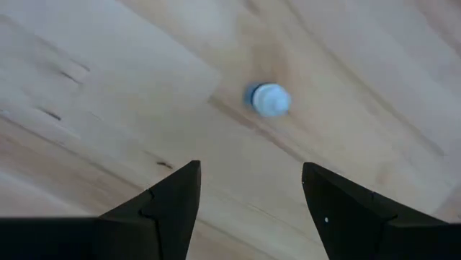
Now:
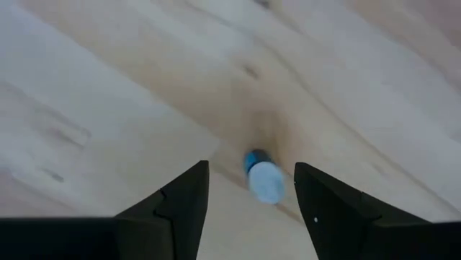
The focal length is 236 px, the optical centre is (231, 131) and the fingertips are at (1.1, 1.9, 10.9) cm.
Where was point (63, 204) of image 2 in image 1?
[60, 144]
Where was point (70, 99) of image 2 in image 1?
[68, 33]
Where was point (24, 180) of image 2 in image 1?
[20, 120]
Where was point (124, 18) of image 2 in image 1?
out of view
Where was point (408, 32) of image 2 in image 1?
out of view
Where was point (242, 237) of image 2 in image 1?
[241, 174]
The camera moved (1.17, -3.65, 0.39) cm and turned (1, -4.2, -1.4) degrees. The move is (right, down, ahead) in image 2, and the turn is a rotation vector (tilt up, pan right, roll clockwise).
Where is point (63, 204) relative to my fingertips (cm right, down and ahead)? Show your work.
Match in image 1: (60, 144)
Lens distortion: small
Without the rotation = (60, 144) rotated by (-1, 4.2, 1.4) degrees = (85, 144)
Disparity in y = 144 - 204 = -60 px
Pixels from centre = 144 - 131 = 13 px
Depth = (focal length * move down - pixels from centre * move ahead) / disparity = (236 * (-3.65) - 13 * 0.39) / (-60) = (-861.4 - 5.07) / (-60) = -866.47 / (-60) = 14.4 cm
Right of the camera ≈ -10.4 cm
Down from the camera ≈ 4.5 cm
From the fingertips = (right, down, depth) - fingertips = (-10.4, 4.5, 14.4) - (1.1, 1.9, 10.9) = (-11.5, 2.6, 3.5) cm
Would closing now pinch that exact spot? no
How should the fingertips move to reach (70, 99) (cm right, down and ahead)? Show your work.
Match in image 1: (68, 33)
Lens distortion: small
Without the rotation = (68, 33) rotated by (-1, 4.2, 1.4) degrees = (96, 39)
Disparity in y = 39 - 99 = -60 px
Pixels from centre = 39 - 131 = -92 px
Depth = (focal length * move down - pixels from centre * move ahead) / disparity = (236 * (-3.65) - (-92) * 0.39) / (-60) = (-861.4 - (-35.88)) / (-60) = -825.52 / (-60) = 13.8 cm
Right of the camera = (x - centre x) * depth / focal length = (70 - 231) * 13.8 / 236 = -9.4 cm
Down from the camera = (y - centre y) * depth / focal length = (99 - 131) * 13.8 / 236 = -1.9 cm
From the fingertips = (right, down, depth) - fingertips = (-9.4, -1.9, 13.8) - (1.1, 1.9, 10.9) = (-10.5, -3.8, 2.9) cm
Would closing now pinch that exact spot? no
